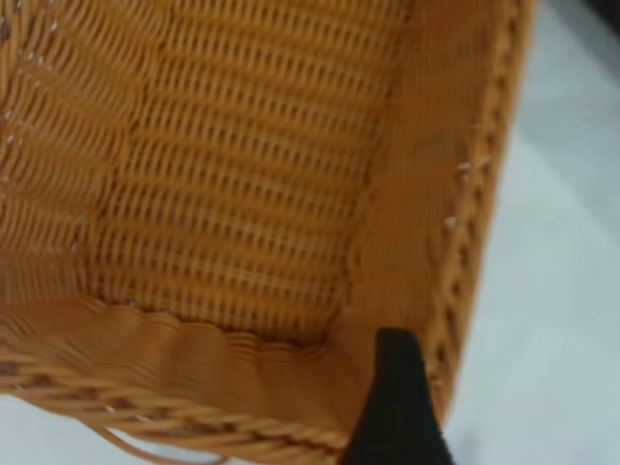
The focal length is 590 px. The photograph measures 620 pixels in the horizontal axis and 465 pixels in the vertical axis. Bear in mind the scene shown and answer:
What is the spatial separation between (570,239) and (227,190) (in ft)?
0.661

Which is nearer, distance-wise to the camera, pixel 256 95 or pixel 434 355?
pixel 434 355

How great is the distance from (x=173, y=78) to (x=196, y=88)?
0.040 ft

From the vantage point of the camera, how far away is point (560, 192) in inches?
13.87

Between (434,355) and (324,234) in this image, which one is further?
(324,234)

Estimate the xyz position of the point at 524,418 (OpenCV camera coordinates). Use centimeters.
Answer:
(11.7, 10.0, 33.6)

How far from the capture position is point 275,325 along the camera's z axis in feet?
0.997

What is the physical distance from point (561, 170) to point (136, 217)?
243mm

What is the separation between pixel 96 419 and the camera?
19.4 cm

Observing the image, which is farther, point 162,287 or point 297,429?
point 162,287

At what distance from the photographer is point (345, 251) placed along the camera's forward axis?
0.313 meters

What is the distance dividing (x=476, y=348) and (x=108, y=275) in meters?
0.203

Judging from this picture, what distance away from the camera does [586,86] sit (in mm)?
359

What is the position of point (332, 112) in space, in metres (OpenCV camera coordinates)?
(0.009, -0.069, 0.319)

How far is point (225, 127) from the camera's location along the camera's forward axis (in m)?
0.310

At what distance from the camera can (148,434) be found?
7.73 inches

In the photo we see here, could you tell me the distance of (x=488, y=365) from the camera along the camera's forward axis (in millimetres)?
338
